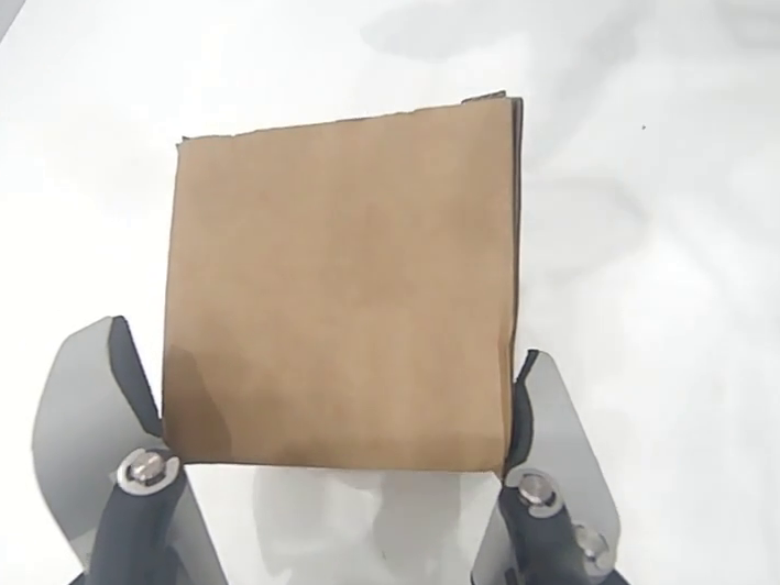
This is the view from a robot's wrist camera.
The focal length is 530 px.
Prompt: To grasp the brown corrugated-cardboard carton @ <345, 264>, what opening width is needed? Tell me briefly.
Response: The width of the brown corrugated-cardboard carton @ <345, 264> is 8 centimetres.

Prompt: depth of the brown corrugated-cardboard carton @ <345, 264>
Tell me briefly.
Response: The distance from the camera to the brown corrugated-cardboard carton @ <345, 264> is 11 centimetres.

